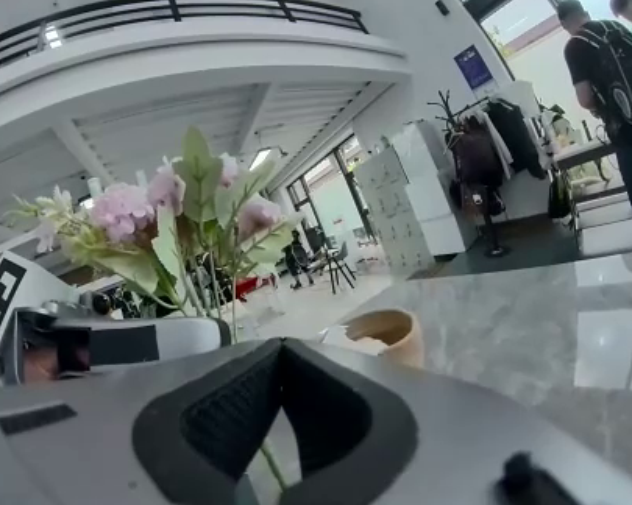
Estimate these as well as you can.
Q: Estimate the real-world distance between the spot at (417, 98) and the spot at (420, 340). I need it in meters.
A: 3.434 m.
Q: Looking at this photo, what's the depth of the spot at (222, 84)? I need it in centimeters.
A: 158.3 cm.
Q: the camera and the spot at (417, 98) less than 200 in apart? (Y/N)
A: Y.
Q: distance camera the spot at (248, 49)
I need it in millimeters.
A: 1495 mm.
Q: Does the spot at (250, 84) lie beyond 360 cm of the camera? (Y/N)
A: N.
